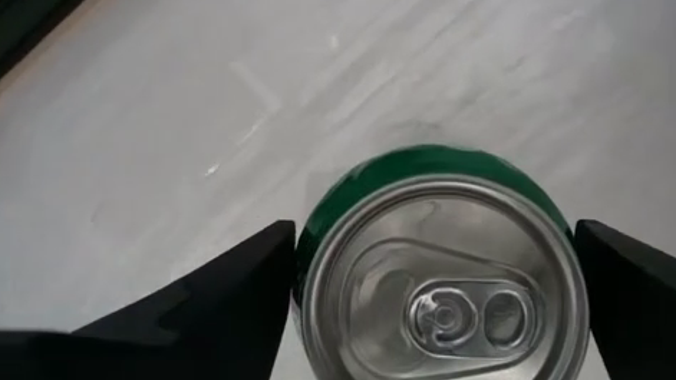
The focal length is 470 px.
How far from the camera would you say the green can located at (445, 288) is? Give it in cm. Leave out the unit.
9.0
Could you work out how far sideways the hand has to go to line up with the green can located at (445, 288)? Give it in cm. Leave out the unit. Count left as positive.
-0.5
